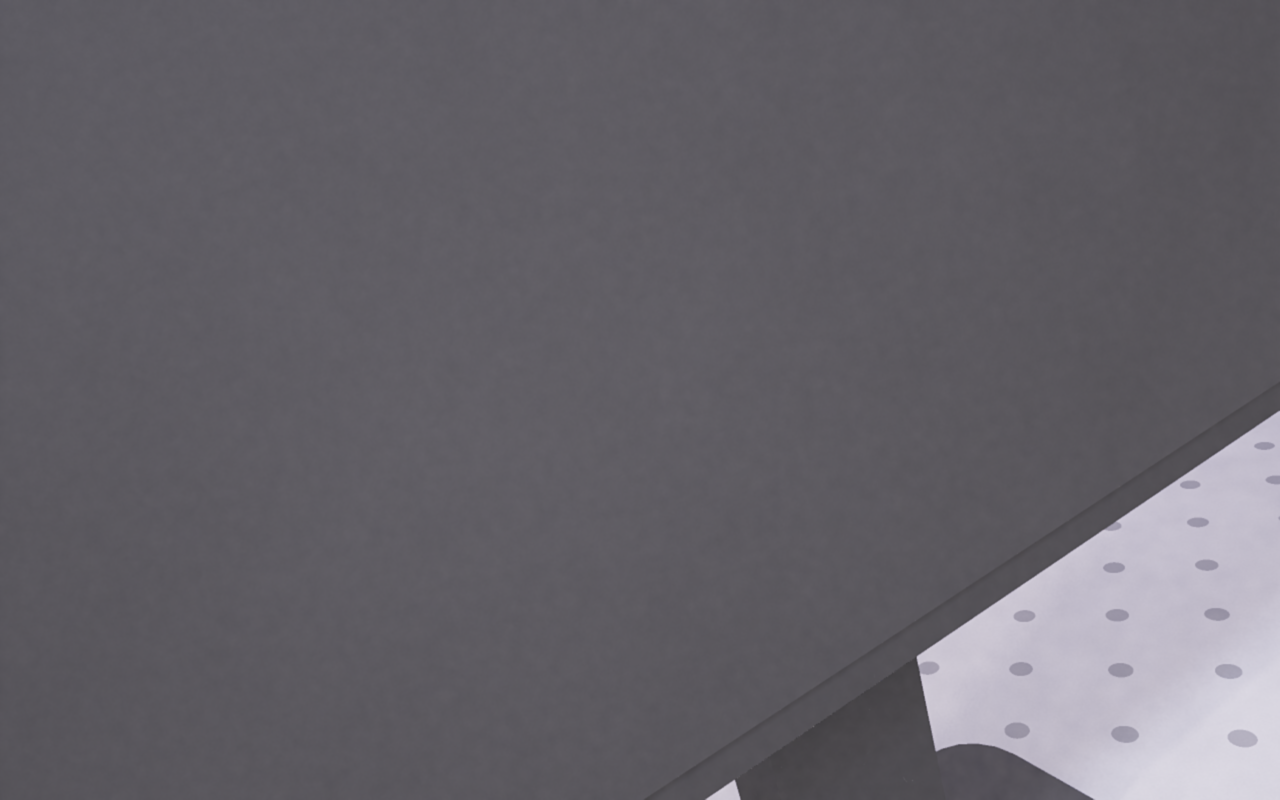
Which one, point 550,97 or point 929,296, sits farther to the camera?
point 929,296

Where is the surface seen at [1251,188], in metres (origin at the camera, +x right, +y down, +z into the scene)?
(0.193, -0.067, 0.325)

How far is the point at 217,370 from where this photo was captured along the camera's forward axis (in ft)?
0.59

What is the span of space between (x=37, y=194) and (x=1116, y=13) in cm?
26.3

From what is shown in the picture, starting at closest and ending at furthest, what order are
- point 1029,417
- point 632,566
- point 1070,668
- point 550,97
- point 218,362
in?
point 218,362
point 550,97
point 632,566
point 1029,417
point 1070,668

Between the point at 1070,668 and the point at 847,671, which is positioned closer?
the point at 847,671

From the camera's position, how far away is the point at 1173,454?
0.33 m

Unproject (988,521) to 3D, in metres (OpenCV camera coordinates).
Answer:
(0.098, 0.034, 0.288)

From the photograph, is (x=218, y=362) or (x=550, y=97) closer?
(x=218, y=362)

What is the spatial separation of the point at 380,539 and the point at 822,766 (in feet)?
0.50

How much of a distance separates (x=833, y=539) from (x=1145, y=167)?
14.6 centimetres

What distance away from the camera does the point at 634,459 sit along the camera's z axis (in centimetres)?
22.6

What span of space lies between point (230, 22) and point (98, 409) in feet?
0.22

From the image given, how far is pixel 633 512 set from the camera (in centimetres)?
22.8

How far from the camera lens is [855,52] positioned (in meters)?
0.24

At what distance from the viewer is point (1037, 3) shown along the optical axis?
264mm

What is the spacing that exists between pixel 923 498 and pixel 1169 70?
144 millimetres

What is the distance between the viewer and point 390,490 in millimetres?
199

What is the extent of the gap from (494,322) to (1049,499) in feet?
0.60

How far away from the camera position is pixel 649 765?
0.795 feet

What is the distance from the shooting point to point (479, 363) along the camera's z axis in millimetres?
204

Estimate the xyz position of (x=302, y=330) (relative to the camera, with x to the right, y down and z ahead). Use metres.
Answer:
(-0.061, -0.013, 0.186)

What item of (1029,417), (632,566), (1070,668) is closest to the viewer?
(632,566)
